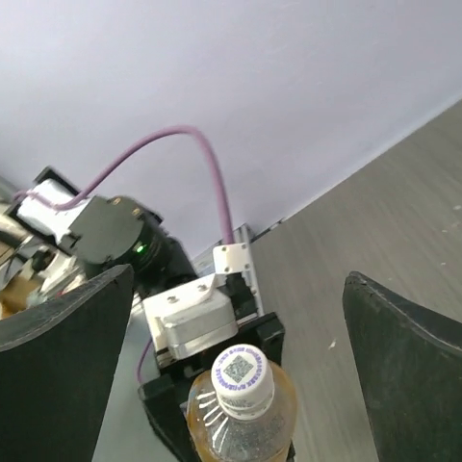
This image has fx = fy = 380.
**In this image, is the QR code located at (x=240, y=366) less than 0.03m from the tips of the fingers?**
No

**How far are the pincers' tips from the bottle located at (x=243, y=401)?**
0.079m

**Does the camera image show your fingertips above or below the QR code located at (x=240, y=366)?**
Above

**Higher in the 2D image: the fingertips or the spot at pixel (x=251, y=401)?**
The fingertips

